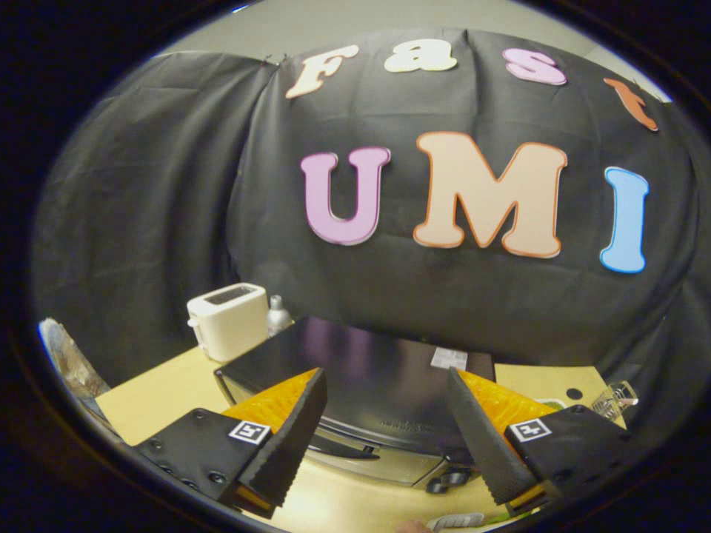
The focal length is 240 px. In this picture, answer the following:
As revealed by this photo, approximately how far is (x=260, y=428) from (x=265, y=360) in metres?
0.230

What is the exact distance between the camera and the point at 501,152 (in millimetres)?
427

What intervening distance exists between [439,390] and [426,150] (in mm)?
561

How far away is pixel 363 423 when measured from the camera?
182 millimetres

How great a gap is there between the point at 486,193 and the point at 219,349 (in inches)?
29.03

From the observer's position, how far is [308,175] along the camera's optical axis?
687 millimetres

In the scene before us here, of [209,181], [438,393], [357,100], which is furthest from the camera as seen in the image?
[209,181]

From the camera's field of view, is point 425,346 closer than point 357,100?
Yes

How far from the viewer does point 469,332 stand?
558 millimetres

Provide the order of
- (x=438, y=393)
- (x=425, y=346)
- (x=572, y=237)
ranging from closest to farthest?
(x=438, y=393)
(x=425, y=346)
(x=572, y=237)

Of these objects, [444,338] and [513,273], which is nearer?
[513,273]

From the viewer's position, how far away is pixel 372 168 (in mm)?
585

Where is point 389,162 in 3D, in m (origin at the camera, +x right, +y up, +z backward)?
(0.078, 0.303, -0.558)

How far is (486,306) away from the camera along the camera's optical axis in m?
0.527

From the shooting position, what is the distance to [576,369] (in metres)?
0.379

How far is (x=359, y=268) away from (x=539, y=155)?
58.4 cm

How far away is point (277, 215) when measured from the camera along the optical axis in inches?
30.25

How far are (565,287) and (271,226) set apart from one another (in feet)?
2.928

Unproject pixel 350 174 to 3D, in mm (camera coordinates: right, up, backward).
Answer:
(-20, 289, -623)

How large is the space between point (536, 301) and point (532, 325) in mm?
74

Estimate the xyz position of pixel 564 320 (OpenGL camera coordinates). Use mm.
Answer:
(513, -153, -422)

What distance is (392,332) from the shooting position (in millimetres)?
670

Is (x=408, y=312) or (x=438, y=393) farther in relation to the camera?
(x=408, y=312)
